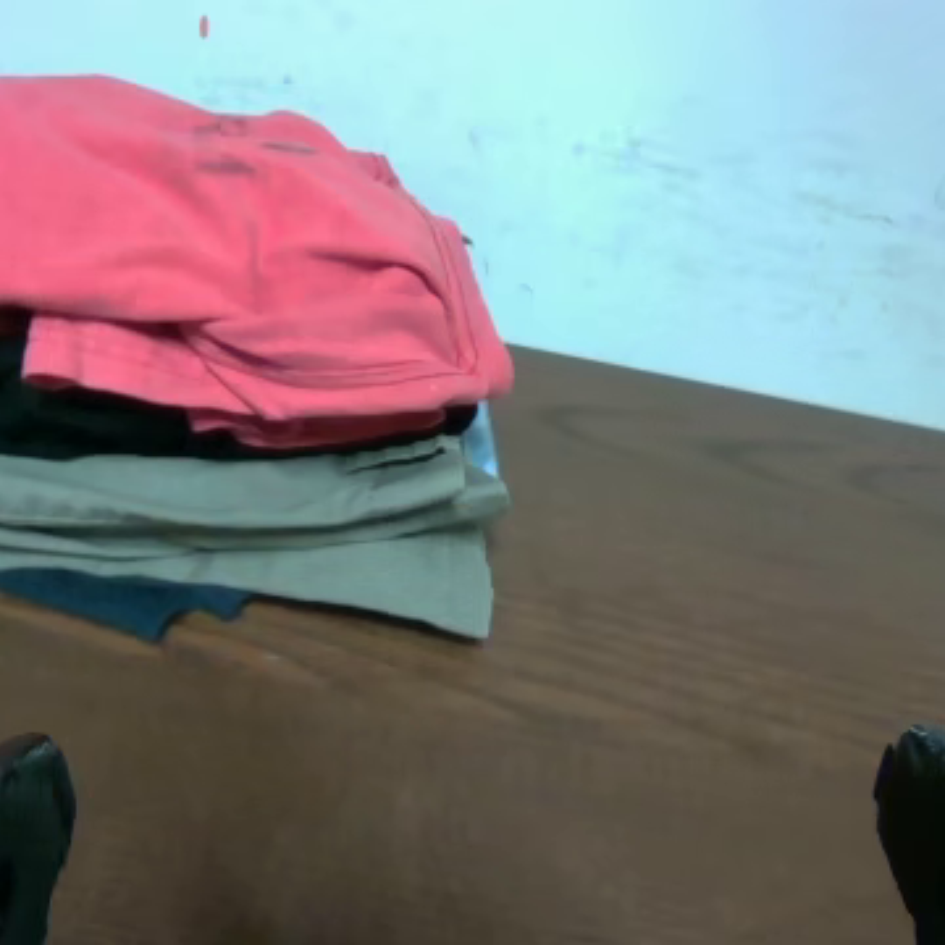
required lateral move for the red cloth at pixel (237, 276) = Left
viewer distance to the red cloth = 11.9 inches
